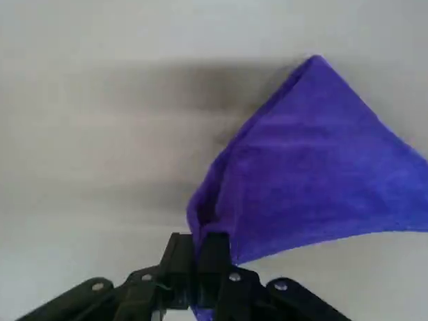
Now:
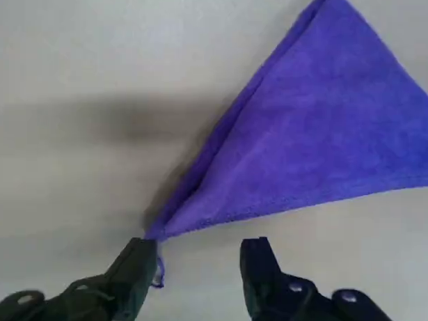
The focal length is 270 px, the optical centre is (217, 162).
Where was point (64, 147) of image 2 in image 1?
[73, 168]
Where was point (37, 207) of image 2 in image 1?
[55, 205]
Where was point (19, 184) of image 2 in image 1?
[44, 189]
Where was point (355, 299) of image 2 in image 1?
on the gripper
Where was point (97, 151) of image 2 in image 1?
[96, 174]
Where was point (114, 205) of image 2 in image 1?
[108, 212]
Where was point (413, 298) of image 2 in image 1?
out of view
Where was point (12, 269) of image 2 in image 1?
[39, 243]
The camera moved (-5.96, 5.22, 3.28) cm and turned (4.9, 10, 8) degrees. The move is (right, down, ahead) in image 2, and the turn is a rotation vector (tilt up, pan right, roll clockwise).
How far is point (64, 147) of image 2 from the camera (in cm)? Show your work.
Match in image 1: (73, 168)
Lens distortion: small
With the camera's turn undone = (73, 168) rotated by (-4.9, -10, -8) degrees = (8, 220)
Disparity in y = 220 - 147 = 73 px
Pixels from centre = 220 - 162 = 58 px
Depth = (focal length * move down - pixels from centre * move ahead) / disparity = (270 * 5.22 - 58 * 3.28) / 73 = (1409.4 - 190.24) / 73 = 1219.16 / 73 = 16.7 cm
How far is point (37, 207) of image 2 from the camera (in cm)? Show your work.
Match in image 1: (55, 205)
Lens distortion: small
With the camera's turn undone = (55, 205) rotated by (-4.9, -10, -8) degrees = (-11, 266)
Disparity in y = 266 - 207 = 59 px
Pixels from centre = 266 - 162 = 104 px
Depth = (focal length * move down - pixels from centre * move ahead) / disparity = (270 * 5.22 - 104 * 3.28) / 59 = (1409.4 - 341.12) / 59 = 1068.28 / 59 = 18.1 cm
